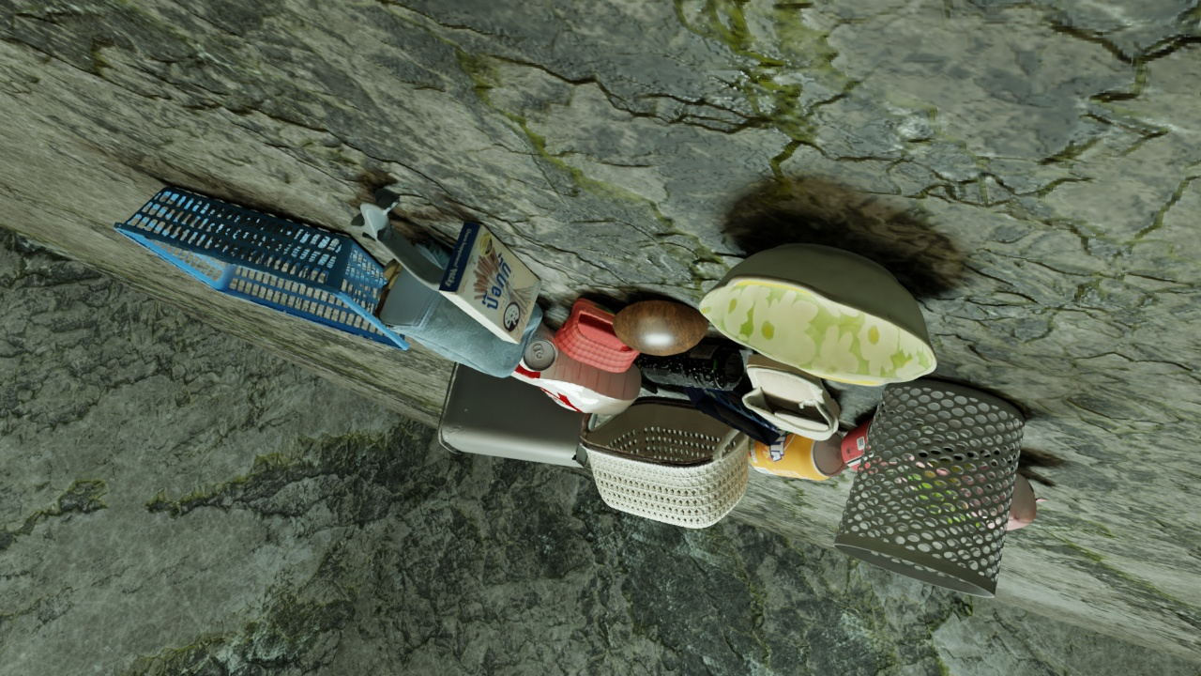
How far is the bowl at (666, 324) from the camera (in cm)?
95.0
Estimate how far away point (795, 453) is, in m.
1.20
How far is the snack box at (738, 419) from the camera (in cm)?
113.5
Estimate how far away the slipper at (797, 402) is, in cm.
105.4
